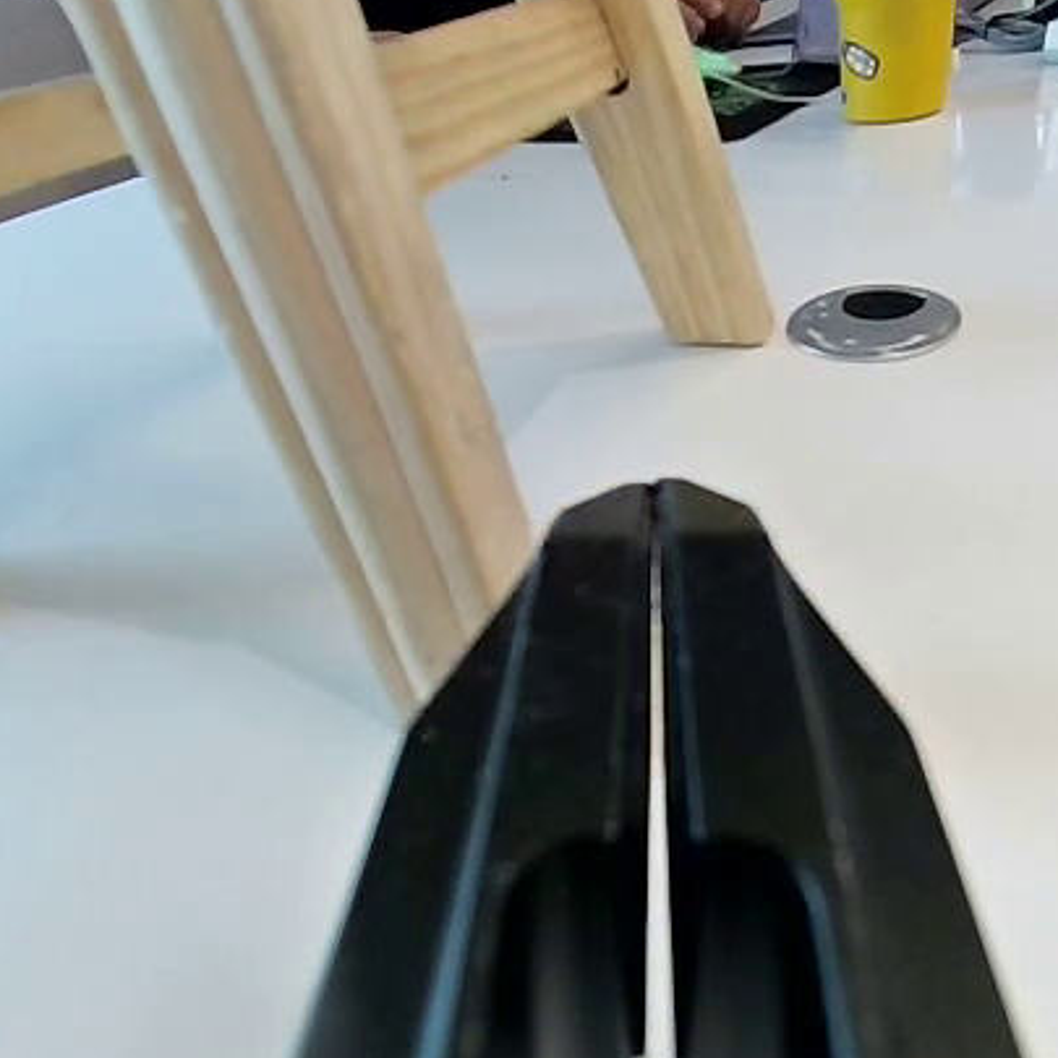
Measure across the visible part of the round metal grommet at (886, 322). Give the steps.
Actual size ≈ 5.7 cm
Edges: (790, 322), (960, 322)
Size in pixels = 960 - 790 = 170 px
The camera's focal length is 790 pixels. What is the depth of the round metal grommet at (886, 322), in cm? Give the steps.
Distance = focal length * actual size / size in pixels = 790 * 5.7 / 170 = 26.5 cm
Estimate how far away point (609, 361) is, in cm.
29.2
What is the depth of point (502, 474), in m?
0.15
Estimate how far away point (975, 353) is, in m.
0.25
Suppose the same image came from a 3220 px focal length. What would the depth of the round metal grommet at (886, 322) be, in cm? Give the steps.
Distance = focal length * actual size / size in pixels = 3220 * 5.7 / 170 = 108.0 cm
